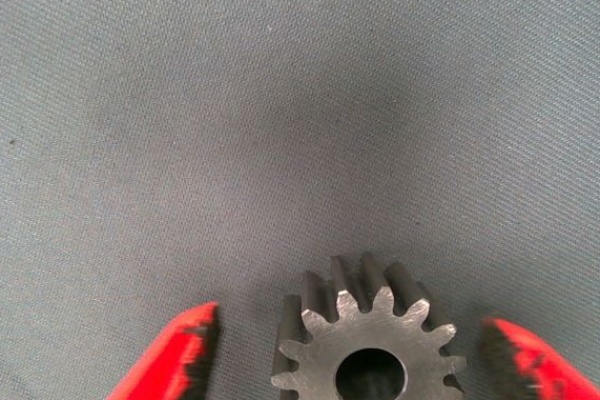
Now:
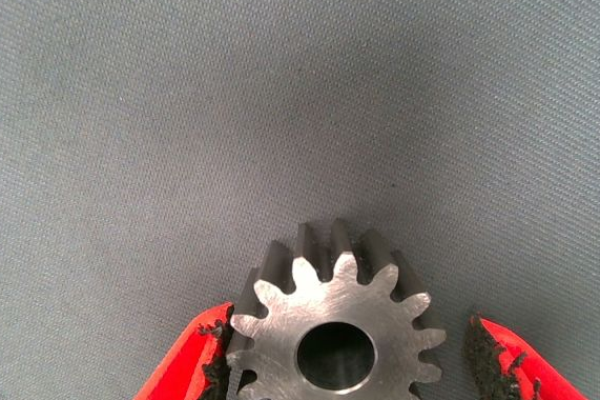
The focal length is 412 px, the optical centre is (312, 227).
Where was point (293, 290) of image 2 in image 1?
[336, 319]
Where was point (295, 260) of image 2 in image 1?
[339, 293]
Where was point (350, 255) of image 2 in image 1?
[387, 290]
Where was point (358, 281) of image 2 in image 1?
[394, 313]
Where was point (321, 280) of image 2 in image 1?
[361, 311]
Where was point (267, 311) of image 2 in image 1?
[311, 337]
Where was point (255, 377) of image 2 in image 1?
[297, 397]
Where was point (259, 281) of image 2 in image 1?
[305, 310]
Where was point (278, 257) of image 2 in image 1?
[316, 287]
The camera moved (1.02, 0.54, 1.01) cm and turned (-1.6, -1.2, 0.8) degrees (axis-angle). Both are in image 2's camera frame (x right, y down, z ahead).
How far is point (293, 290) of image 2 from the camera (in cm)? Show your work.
Same point in image 1: (336, 319)
Lens distortion: small
With the camera's turn undone = (336, 319) rotated by (1.6, 1.2, -0.8) degrees = (346, 307)
Parallax in x = 346 − 293 = 53 px
Pixels from centre = 346 − 312 = 34 px
Depth = (focal length × move right − pixels from centre × move ahead) ÷ parallax = (412 × 1.02 − 34 × 1.01) ÷ 53 = (420.24 − 34.34) ÷ 53 = 385.9 ÷ 53 = 7.3 cm
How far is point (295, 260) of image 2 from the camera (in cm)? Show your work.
Same point in image 1: (339, 293)
Lens distortion: small
With the camera's turn undone = (339, 293) rotated by (1.6, 1.2, -0.8) degrees = (348, 281)
Parallax in x = 348 − 295 = 53 px
Pixels from centre = 348 − 312 = 36 px
Depth = (focal length × move right − pixels from centre × move ahead) ÷ parallax = (412 × 1.02 − 36 × 1.01) ÷ 53 = (420.24 − 36.36) ÷ 53 = 383.88 ÷ 53 = 7.2 cm
